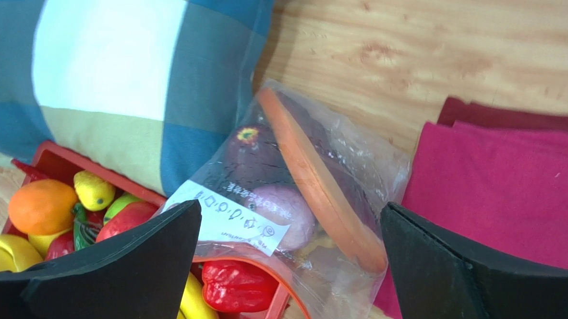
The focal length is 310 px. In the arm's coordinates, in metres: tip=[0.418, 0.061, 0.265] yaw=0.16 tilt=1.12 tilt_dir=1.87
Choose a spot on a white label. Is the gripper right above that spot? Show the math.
White label: at (224, 219)
Going straight down, the gripper lands at: (336, 223)
Error right in the image ~ -0.103 m
Error up in the image ~ 0.004 m
Image right, in the arm's axes = (cos(yaw), sin(yaw)) = (cos(0.16), sin(0.16)) = (0.987, 0.159)
Image up, in the arm's axes = (-sin(yaw), cos(yaw)) = (-0.159, 0.987)
Move = error right * image right + error up * image up = -0.103 * (0.987, 0.159) + 0.004 * (-0.159, 0.987) = (-0.102, -0.012) m
Target = tip + move = (0.418, 0.061) + (-0.102, -0.012) = (0.316, 0.049) m
Distance to move = sqrt((-0.102)**2 + (-0.012)**2) = 0.103 m
Lined up (within 0.02 m)? 0.103 >= 0.02, so no
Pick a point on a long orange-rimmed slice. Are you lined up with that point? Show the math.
Long orange-rimmed slice: at (315, 183)
Going straight down, the gripper lands at: (336, 223)
Error right in the image ~ -0.017 m
Error up in the image ~ 0.037 m
Image right, in the arm's axes = (cos(yaw), sin(yaw)) = (cos(0.16), sin(0.16)) = (0.987, 0.159)
Image up, in the arm's axes = (-sin(yaw), cos(yaw)) = (-0.159, 0.987)
Move = error right * image right + error up * image up = -0.017 * (0.987, 0.159) + 0.037 * (-0.159, 0.987) = (-0.023, 0.034) m
Target = tip + move = (0.418, 0.061) + (-0.023, 0.034) = (0.395, 0.095) m
Distance to move = sqrt((-0.023)**2 + 0.034**2) = 0.041 m
Lined up (within 0.02 m)? 0.041 >= 0.02, so no
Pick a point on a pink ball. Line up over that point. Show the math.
Pink ball: at (284, 207)
Going straight down, the gripper lands at: (336, 223)
Error right in the image ~ -0.048 m
Error up in the image ~ 0.015 m
Image right, in the arm's axes = (cos(yaw), sin(yaw)) = (cos(0.16), sin(0.16)) = (0.987, 0.159)
Image up, in the arm's axes = (-sin(yaw), cos(yaw)) = (-0.159, 0.987)
Move = error right * image right + error up * image up = -0.048 * (0.987, 0.159) + 0.015 * (-0.159, 0.987) = (-0.050, 0.007) m
Target = tip + move = (0.418, 0.061) + (-0.050, 0.007) = (0.368, 0.068) m
Distance to move = sqrt((-0.050)**2 + 0.007**2) = 0.050 m
Lined up before moving (within 0.02 m)? 0.050 >= 0.02, so no
